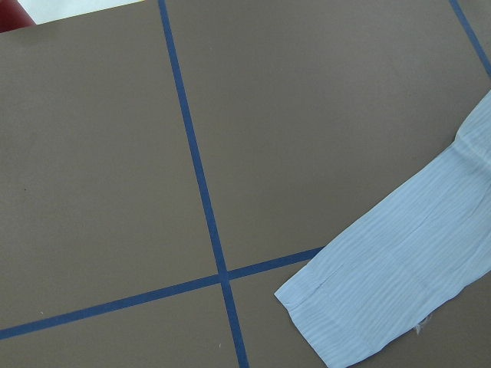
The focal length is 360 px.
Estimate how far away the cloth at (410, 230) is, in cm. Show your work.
Physical span ≈ 12.5 cm
Edges: (382, 200), (463, 286)
Span in the image = √((463 − 382)² + (286 − 200)²) = 118 px
Depth = focal length × physical span / span in the image = 360 × 12.5 / 118 = 38.1 cm
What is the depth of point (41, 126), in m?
0.450
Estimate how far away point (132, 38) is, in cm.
48.5
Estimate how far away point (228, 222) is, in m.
0.412
